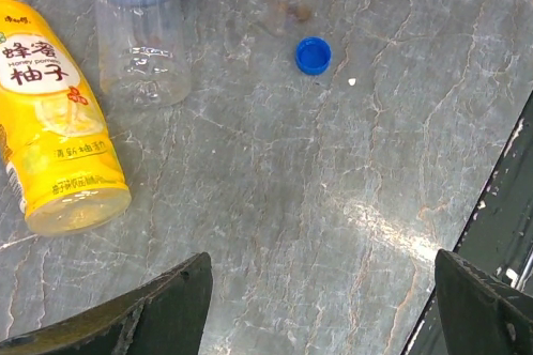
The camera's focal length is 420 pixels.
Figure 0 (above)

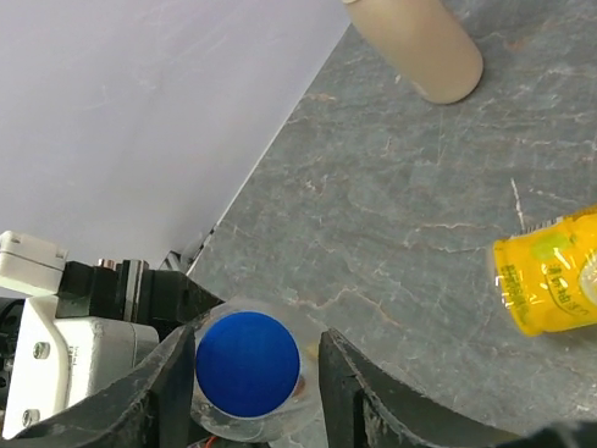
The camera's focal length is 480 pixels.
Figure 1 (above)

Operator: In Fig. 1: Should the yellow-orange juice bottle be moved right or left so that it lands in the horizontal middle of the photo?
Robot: left
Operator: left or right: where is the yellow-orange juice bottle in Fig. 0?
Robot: left
